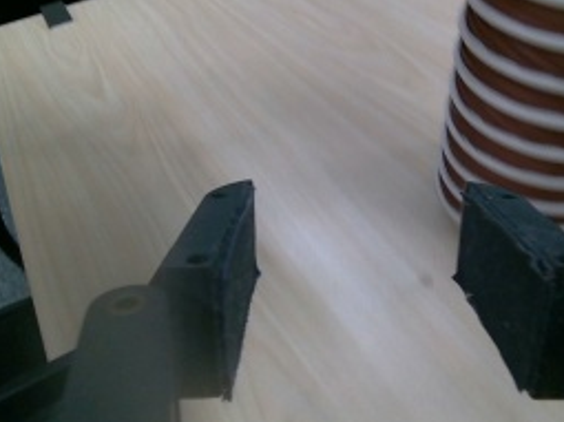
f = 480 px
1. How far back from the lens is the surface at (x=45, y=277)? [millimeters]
237
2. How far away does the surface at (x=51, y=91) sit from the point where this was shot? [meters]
0.348
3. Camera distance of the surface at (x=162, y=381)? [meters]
0.056
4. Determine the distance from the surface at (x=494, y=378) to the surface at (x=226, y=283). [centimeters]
14.3
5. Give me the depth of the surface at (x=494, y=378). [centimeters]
17.7
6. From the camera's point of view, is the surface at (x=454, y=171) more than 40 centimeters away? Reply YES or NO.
NO
